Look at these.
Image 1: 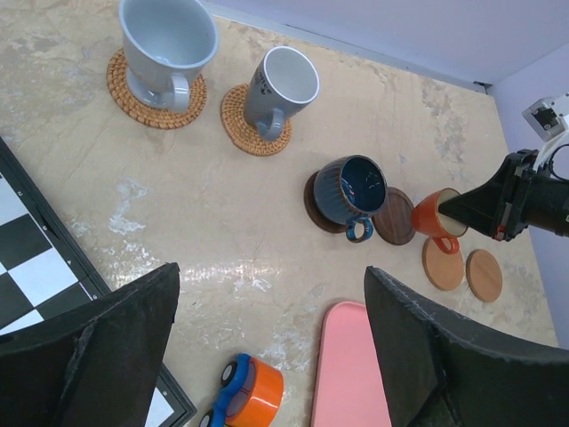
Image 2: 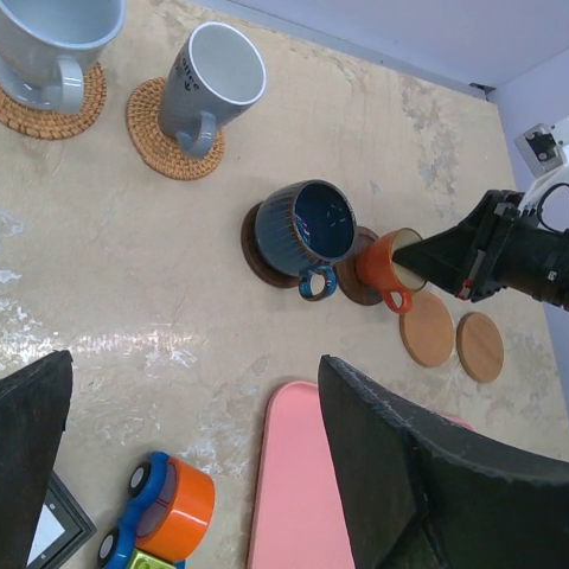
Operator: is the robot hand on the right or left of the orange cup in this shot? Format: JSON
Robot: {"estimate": "left"}
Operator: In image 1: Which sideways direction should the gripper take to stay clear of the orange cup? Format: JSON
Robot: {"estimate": "left"}
